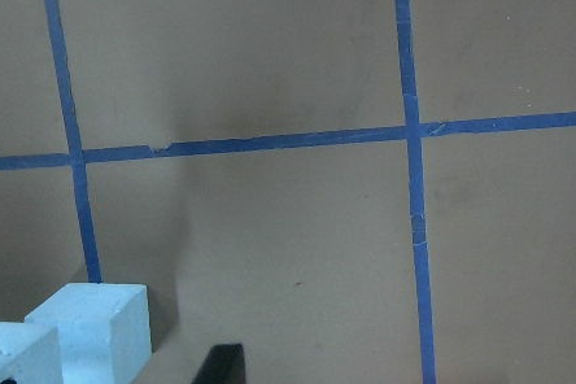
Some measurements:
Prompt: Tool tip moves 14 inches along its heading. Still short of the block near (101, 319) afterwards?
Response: no

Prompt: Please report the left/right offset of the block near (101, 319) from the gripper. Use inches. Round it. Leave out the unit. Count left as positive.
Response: 8

